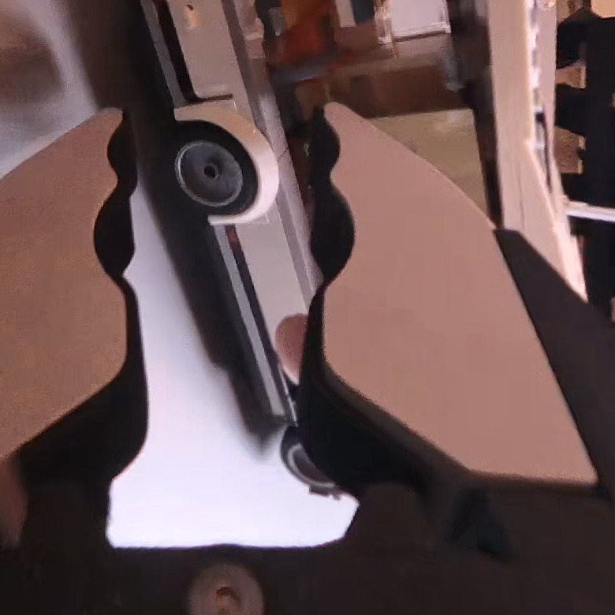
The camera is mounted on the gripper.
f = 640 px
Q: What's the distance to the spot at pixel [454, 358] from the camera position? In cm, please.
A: The spot at pixel [454, 358] sits about 8.0 cm away.
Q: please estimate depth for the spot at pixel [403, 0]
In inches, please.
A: Its depth is about 4.8 in.
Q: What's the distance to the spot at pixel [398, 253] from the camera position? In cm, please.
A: About 9.2 cm.
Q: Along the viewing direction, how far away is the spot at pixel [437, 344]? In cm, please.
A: The camera is 8.2 cm from the spot at pixel [437, 344].
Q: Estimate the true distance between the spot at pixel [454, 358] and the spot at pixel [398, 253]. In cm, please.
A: Close to 1.8 cm.
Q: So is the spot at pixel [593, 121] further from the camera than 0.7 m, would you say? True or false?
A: true
